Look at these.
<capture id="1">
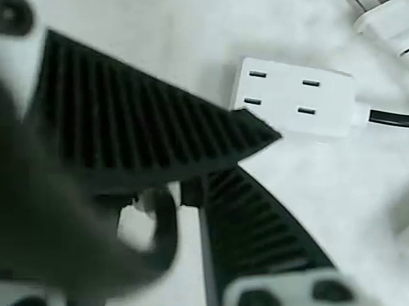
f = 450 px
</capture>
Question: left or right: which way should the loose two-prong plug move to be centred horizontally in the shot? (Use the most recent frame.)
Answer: Left.

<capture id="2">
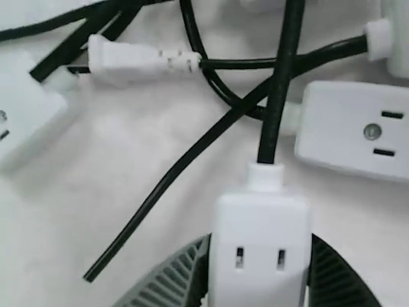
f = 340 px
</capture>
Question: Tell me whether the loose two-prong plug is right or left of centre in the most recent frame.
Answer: Left.

